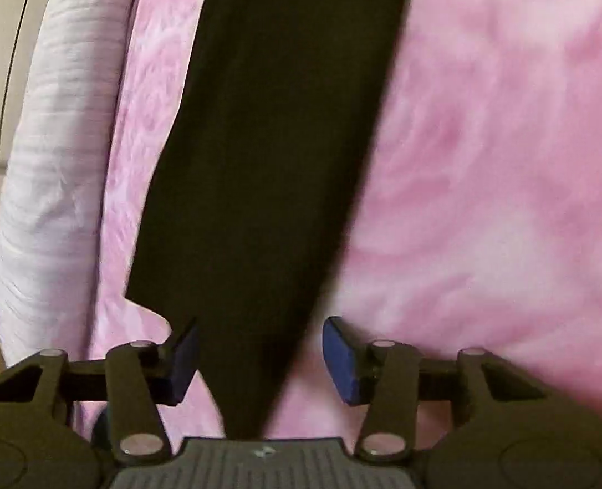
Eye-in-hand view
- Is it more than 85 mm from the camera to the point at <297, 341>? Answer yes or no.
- yes
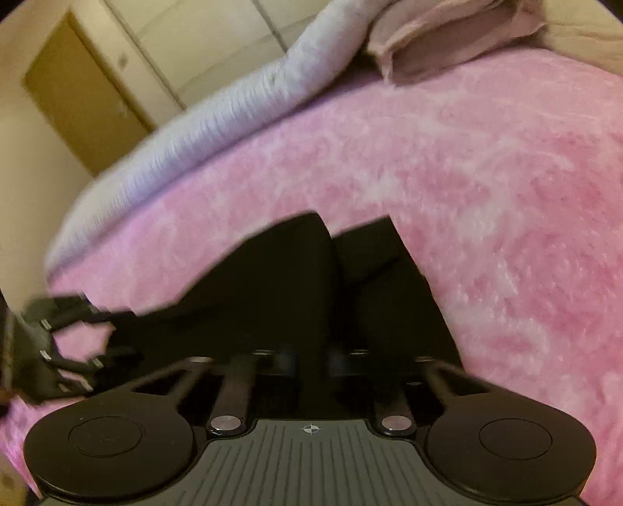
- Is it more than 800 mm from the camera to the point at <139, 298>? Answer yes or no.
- no
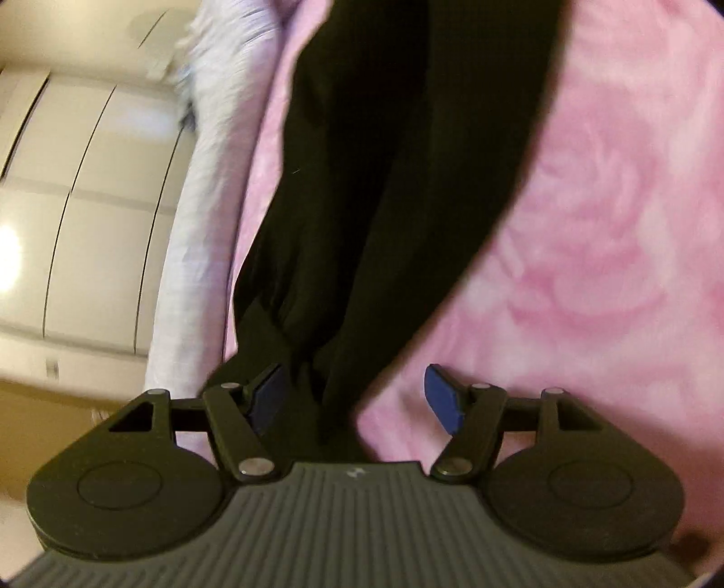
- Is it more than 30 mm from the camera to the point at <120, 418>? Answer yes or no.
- yes
